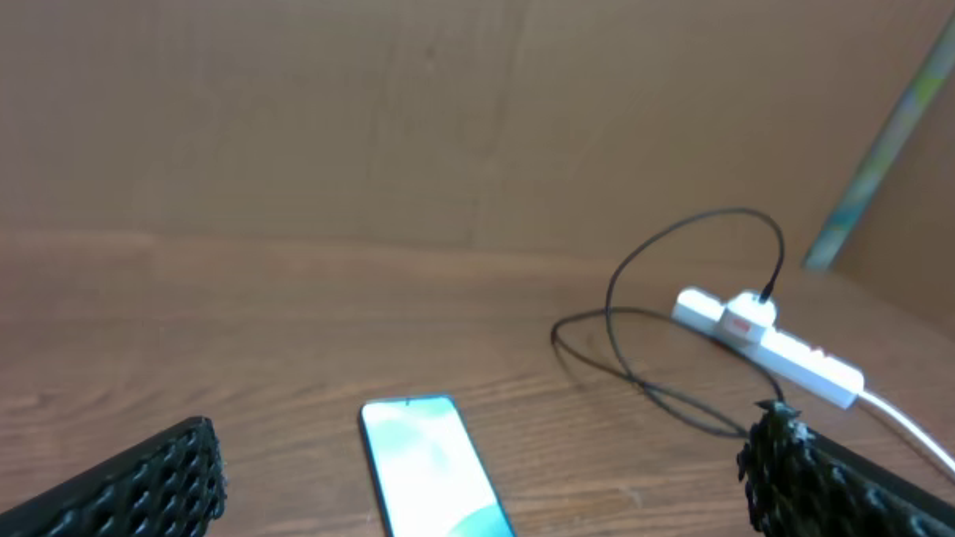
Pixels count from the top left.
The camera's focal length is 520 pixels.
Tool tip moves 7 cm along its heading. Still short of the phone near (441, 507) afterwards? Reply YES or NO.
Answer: YES
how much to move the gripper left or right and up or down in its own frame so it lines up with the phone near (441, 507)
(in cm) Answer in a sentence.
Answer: It's 1.7 cm left and 20.6 cm down in the gripper's frame.
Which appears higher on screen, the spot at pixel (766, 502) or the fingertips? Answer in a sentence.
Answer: The fingertips are higher in the photo.
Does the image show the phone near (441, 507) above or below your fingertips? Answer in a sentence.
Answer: In the image, the phone near (441, 507) is below the fingertips.
